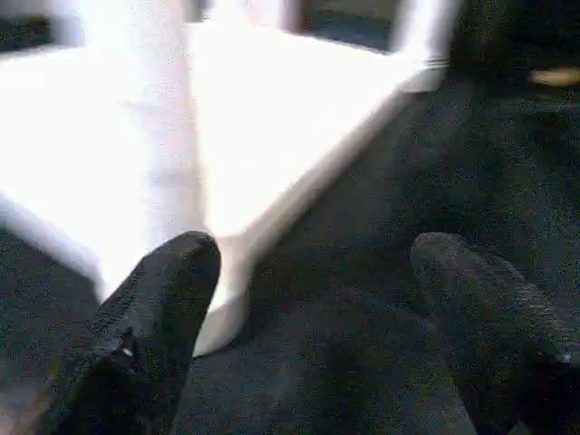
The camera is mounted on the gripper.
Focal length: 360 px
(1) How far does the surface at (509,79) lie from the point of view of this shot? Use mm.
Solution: Around 615mm.
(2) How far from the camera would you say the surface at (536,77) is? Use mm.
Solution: Around 598mm.
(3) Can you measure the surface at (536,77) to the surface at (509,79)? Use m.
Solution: Around 0.040m.
